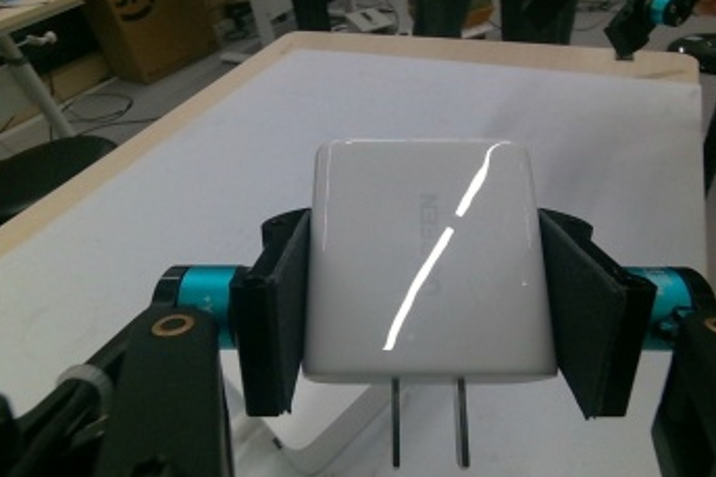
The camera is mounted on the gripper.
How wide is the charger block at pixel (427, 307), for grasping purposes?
Approx. 48 millimeters
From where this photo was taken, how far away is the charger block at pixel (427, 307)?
Approx. 89 millimeters
